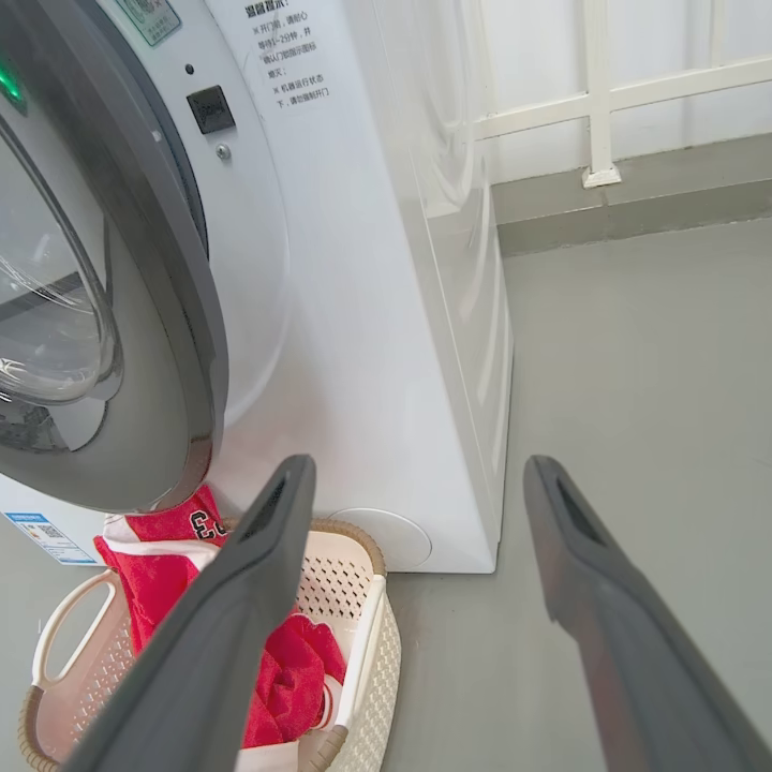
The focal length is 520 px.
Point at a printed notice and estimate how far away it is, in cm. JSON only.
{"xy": [300, 60], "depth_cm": 26.9}
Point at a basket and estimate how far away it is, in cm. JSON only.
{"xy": [343, 598], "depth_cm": 57.4}
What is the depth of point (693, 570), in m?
0.532
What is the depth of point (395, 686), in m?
0.498
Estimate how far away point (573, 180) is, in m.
1.218
